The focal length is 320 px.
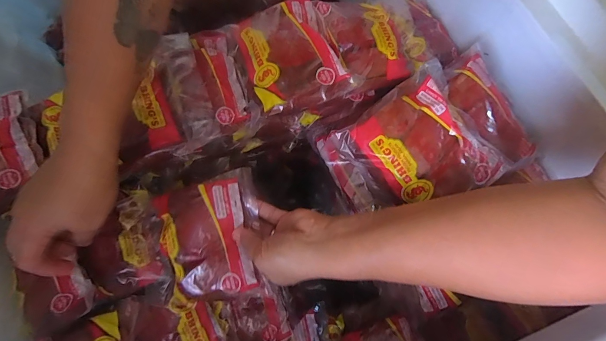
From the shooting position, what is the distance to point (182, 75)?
353mm

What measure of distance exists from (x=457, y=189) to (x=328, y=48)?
20.4 cm

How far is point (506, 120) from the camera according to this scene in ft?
1.103

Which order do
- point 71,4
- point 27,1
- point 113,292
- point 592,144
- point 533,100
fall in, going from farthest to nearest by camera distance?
point 27,1 → point 113,292 → point 533,100 → point 592,144 → point 71,4

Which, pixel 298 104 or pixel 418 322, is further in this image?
pixel 418 322

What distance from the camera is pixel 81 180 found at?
0.259 metres

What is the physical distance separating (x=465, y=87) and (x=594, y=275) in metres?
0.221

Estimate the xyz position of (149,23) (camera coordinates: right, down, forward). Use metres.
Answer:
(-0.126, -0.121, 0.260)

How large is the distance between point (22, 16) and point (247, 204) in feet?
2.009

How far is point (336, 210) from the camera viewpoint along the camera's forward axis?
546 millimetres

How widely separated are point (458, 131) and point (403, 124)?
0.179 ft

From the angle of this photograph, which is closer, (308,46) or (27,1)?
(308,46)

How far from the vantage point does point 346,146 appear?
1.071 feet

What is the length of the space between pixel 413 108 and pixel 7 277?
1.543 feet

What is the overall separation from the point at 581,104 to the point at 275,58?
0.982ft

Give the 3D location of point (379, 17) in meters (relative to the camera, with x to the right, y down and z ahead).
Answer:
(0.093, -0.185, 0.382)

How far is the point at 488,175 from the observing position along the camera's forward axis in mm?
311

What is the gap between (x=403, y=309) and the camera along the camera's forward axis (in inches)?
15.89

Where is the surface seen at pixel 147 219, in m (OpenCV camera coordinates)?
(-0.180, 0.057, 0.368)

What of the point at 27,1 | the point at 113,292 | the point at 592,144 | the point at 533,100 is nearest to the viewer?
the point at 592,144

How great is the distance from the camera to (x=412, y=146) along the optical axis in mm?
308

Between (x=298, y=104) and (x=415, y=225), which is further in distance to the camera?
(x=298, y=104)

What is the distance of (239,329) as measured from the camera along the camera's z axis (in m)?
0.380
